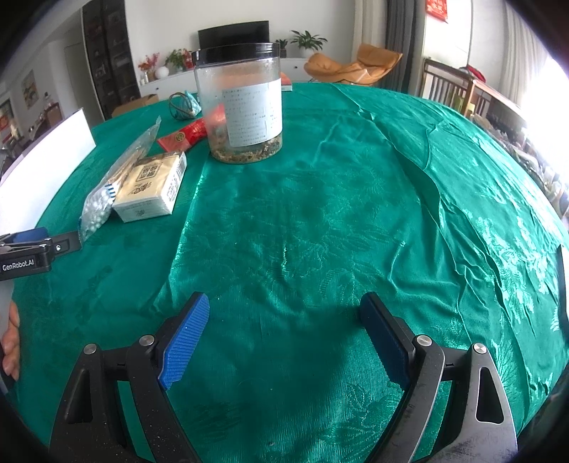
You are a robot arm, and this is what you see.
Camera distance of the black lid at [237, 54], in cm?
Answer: 13.3 cm
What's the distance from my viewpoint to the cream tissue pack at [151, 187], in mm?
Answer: 158 mm
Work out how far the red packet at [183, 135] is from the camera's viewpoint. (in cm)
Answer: 22.7 cm
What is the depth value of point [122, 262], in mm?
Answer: 140 mm
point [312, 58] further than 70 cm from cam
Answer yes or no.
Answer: Yes
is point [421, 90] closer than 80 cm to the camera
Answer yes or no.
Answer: No
